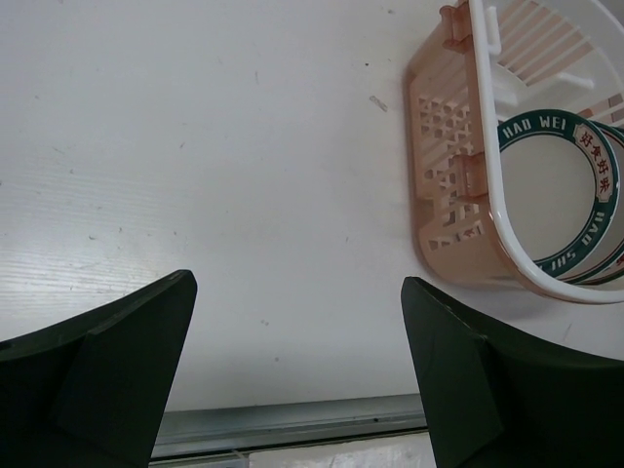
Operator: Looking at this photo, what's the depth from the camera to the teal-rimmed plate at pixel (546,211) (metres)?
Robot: 0.414m, roughly.
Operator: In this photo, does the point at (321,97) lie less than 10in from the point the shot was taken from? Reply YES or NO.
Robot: NO
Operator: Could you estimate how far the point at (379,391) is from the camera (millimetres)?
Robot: About 442mm from the camera.
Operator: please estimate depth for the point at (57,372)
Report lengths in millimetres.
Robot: I'd estimate 72mm.
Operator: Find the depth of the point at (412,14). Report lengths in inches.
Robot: 23.5in.
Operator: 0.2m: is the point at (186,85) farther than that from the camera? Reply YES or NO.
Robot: YES
